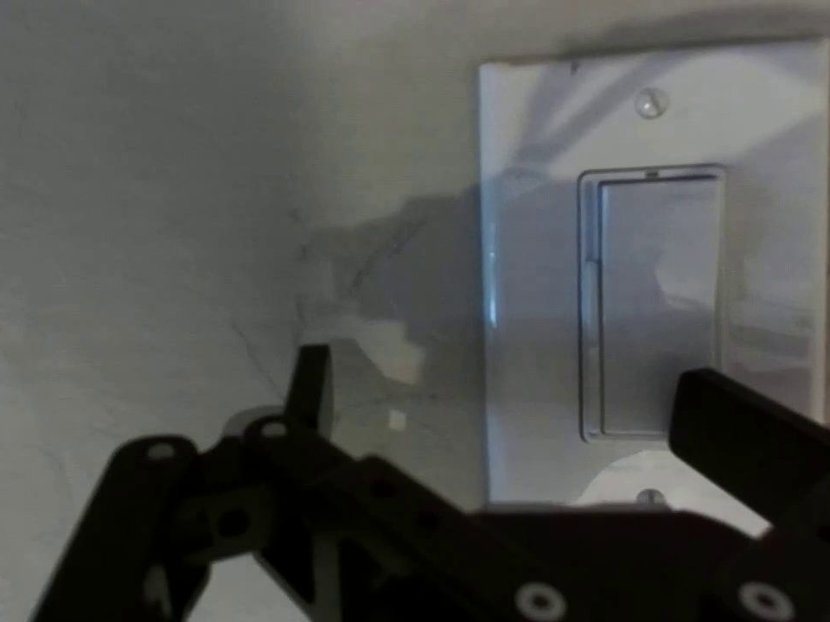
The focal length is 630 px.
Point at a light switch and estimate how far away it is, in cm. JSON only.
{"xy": [650, 210], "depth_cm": 14.9}
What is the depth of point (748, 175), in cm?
14.6
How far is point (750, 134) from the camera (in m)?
0.146
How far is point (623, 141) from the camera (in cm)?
15.0
